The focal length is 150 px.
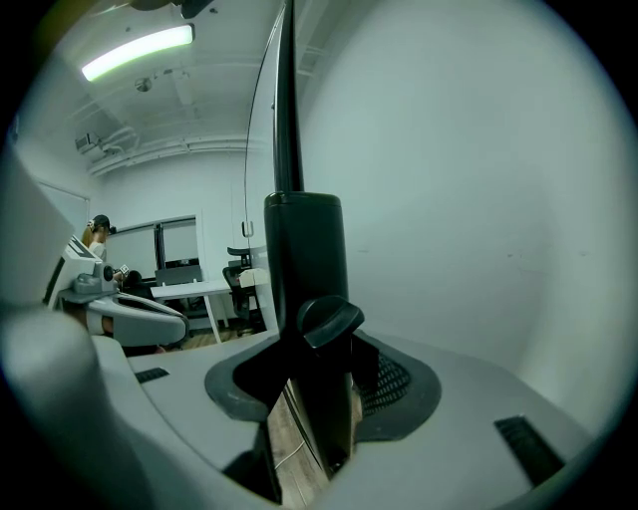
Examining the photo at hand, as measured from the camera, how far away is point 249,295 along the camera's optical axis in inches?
61.46

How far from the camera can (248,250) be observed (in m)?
1.325

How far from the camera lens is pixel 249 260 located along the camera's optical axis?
4.422ft

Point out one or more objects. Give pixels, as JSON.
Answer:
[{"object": "black knob", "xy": [328, 318]}]

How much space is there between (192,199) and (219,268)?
3.849 ft

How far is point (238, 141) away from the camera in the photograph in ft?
6.091

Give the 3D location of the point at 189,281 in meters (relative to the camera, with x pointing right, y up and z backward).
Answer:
(-1.950, -0.408, -1.818)

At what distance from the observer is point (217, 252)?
2.034m

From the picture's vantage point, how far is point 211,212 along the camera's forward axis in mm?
1986

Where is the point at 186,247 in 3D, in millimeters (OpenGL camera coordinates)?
(-2110, 104, -1921)

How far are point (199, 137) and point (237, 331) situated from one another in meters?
2.867

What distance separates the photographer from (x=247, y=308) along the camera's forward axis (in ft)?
5.108

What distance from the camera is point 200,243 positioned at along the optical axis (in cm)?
192.1

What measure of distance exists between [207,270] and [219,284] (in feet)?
1.549
